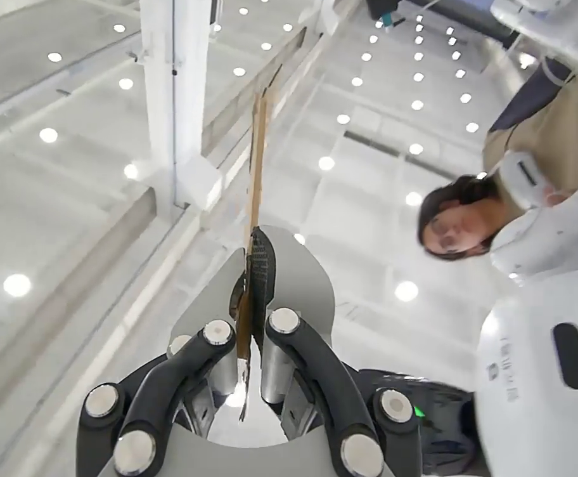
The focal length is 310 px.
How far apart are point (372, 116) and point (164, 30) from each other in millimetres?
4669

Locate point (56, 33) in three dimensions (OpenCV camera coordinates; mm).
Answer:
(-4248, -3741, 5165)

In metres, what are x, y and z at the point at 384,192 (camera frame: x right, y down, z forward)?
(1.913, -0.907, 6.654)

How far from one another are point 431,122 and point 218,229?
16.953 ft

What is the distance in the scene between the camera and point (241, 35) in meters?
6.63

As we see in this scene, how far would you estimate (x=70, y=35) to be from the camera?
5232mm

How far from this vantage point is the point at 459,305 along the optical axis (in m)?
6.17

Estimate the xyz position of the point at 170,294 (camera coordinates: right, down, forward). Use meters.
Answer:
(-2.164, 1.028, 5.219)

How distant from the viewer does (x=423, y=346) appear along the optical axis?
570.0 cm

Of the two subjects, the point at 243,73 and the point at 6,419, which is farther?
the point at 243,73

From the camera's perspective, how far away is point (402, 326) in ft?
18.87

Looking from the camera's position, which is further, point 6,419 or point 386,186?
point 386,186

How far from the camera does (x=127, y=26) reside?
565.9 centimetres

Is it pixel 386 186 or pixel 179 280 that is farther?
pixel 386 186

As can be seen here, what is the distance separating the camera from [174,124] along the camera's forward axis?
15.256 ft

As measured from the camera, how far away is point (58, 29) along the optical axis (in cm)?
521.1

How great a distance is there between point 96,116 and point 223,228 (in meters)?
3.15

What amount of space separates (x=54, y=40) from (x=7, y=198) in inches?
119.29

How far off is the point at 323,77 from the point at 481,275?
5613 millimetres

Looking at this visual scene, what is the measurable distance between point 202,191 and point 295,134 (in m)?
2.58

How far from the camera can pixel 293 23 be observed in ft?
22.51
